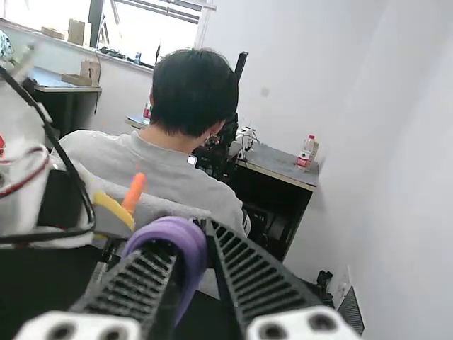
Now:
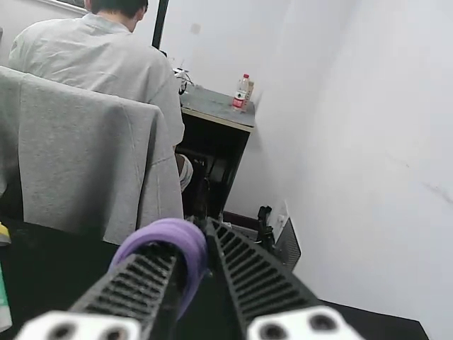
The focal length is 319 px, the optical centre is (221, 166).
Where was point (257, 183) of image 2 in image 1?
[318, 245]
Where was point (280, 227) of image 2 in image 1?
[341, 295]
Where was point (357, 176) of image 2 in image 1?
[429, 246]
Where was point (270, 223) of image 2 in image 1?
[330, 290]
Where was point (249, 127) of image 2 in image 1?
[312, 187]
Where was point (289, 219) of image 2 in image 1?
[351, 287]
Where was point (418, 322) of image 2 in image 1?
out of view
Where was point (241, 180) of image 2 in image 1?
[301, 240]
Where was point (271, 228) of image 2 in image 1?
[331, 296]
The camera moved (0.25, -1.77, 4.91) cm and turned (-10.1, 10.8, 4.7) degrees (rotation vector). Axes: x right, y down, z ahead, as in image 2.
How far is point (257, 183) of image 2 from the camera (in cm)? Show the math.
Match in image 1: (318, 245)
Lens distortion: small
Corrected for the turn = (318, 245) rotated by (10.1, -10.8, -4.7) degrees = (257, 180)
Parallax in y = 180 − 183 = -3 px, too small to triangulate
Estimated depth ≈ 195.9 cm
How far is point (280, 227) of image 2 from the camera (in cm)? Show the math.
Match in image 1: (341, 295)
Lens distortion: small
Corrected for the turn = (341, 295) rotated by (10.1, -10.8, -4.7) degrees = (279, 222)
Parallax in y = 222 − 227 = -5 px, too small to triangulate
Estimated depth ≈ 167.1 cm
